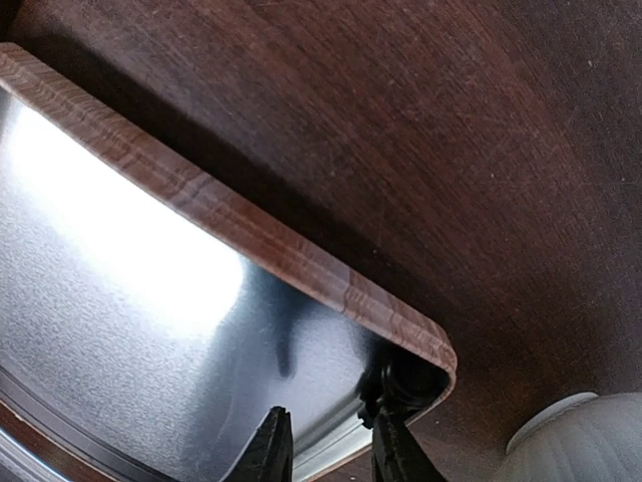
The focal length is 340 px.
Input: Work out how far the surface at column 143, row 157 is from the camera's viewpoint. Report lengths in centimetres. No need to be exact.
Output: 6 centimetres.
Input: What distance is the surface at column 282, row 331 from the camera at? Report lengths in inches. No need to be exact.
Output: 4 inches.
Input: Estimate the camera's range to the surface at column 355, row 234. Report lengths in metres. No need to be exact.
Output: 0.08 metres.
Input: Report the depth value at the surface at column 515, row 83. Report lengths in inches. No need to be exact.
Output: 3 inches.
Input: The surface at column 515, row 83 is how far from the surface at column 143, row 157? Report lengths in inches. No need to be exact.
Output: 3 inches.
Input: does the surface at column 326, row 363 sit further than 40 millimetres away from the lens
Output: Yes.
